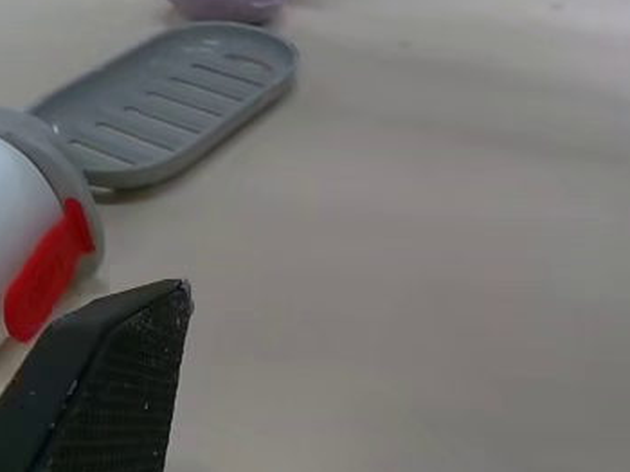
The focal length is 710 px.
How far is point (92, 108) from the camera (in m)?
0.224
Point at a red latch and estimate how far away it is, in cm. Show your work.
Location: (42, 281)
Endpoints: (9, 332), (85, 217)
Size in the image = sqrt((85 - 9)^2 + (332 - 217)^2) = 138 px
Actual size: about 2.8 cm
Distance = focal length * actual size / size in the image = 710 * 2.8 / 138 = 14.4 cm
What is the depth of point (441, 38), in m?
0.283
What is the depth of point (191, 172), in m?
0.209
